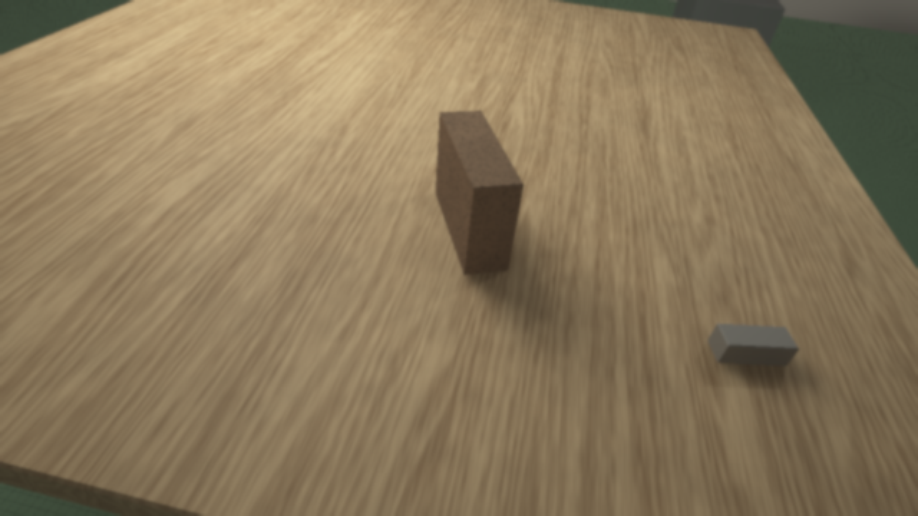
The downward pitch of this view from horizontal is 41°.
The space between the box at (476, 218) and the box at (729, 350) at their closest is 16.1 cm.
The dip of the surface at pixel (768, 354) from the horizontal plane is 88°.
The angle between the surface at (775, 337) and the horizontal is 0°.
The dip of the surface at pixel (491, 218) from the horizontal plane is 90°.
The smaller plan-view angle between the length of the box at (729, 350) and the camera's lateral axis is 0°.
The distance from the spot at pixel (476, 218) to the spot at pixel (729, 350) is 20.4 cm.
